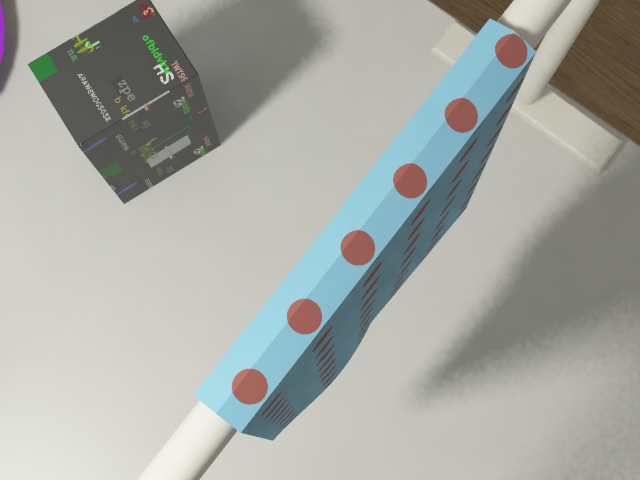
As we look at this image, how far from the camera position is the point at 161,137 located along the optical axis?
2.538ft

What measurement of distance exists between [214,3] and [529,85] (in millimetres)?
257

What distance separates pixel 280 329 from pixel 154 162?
0.417 metres

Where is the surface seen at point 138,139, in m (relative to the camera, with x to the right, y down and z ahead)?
(-0.121, -0.067, 0.750)

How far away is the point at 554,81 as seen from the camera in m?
1.630

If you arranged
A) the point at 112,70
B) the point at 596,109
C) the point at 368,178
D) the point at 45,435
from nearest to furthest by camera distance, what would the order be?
1. the point at 368,178
2. the point at 112,70
3. the point at 45,435
4. the point at 596,109

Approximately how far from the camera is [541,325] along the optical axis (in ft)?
2.778

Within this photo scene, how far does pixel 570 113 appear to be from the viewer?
2.836ft

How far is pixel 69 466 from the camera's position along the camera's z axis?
827mm

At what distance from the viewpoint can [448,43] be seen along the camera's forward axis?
87.5 cm

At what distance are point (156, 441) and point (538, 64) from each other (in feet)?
1.268

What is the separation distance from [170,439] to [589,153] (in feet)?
1.733

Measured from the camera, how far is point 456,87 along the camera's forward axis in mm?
438

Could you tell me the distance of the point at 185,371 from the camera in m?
0.840

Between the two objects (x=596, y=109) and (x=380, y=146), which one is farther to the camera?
(x=596, y=109)

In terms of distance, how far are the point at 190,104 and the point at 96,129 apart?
75 mm

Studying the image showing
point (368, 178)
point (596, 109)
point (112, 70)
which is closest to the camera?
point (368, 178)

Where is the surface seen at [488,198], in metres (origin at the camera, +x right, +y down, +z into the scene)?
(0.129, -0.032, 0.864)

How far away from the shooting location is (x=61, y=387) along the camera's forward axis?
2.749 feet

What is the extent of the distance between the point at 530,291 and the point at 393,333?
0.356ft

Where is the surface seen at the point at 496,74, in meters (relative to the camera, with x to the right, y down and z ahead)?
(0.069, -0.064, 0.439)

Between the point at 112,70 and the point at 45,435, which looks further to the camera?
the point at 45,435
